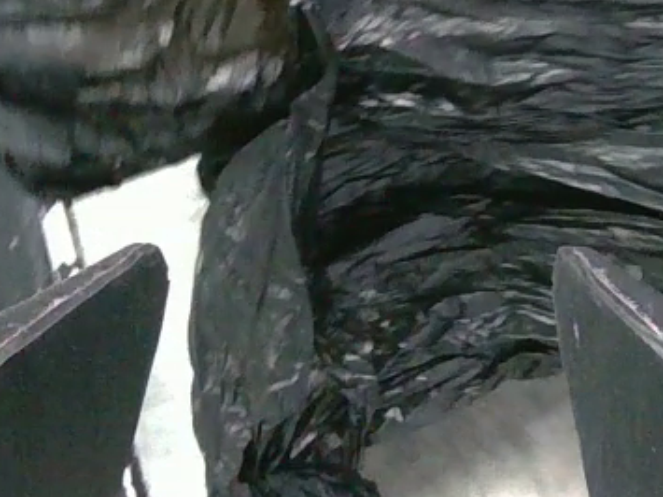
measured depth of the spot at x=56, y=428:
10.8 cm
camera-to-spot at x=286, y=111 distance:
20.1 cm
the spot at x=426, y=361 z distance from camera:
26.3 cm
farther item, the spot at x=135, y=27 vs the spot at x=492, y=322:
The spot at x=492, y=322
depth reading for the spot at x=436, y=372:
26.5 cm
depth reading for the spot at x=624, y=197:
23.8 cm
